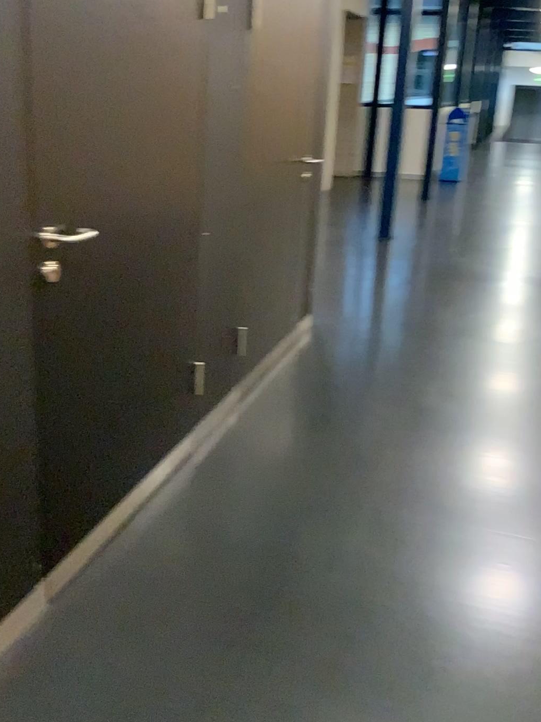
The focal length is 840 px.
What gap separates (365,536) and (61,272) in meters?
1.33

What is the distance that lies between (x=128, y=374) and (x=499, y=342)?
9.27ft

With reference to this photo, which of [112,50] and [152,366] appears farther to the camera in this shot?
[152,366]

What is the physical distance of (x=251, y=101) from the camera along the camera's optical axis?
3.44m

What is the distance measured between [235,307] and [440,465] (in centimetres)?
108

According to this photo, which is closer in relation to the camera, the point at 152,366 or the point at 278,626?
the point at 278,626

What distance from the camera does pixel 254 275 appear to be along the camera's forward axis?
381cm

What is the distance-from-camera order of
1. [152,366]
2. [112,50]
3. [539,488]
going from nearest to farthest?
[112,50] → [152,366] → [539,488]

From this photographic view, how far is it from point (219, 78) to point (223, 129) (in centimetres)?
19

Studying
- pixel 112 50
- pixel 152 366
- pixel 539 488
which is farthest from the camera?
pixel 539 488

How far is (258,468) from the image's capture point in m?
3.20

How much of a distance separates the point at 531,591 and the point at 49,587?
140 centimetres

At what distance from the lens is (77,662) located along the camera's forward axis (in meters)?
2.08

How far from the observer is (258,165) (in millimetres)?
3622

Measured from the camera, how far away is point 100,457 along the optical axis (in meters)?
2.51

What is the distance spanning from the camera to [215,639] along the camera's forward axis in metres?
2.21

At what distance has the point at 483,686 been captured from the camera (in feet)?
6.88

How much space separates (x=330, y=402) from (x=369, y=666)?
1820 mm

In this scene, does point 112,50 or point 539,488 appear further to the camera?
point 539,488

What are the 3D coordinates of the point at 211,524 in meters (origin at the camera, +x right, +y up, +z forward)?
(-0.20, -0.54, 2.79)

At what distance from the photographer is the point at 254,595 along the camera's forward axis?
2414mm

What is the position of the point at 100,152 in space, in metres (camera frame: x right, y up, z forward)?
(-0.46, 0.56, 2.25)

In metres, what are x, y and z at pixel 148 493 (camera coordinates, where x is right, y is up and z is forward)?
(-0.42, -0.46, 2.89)
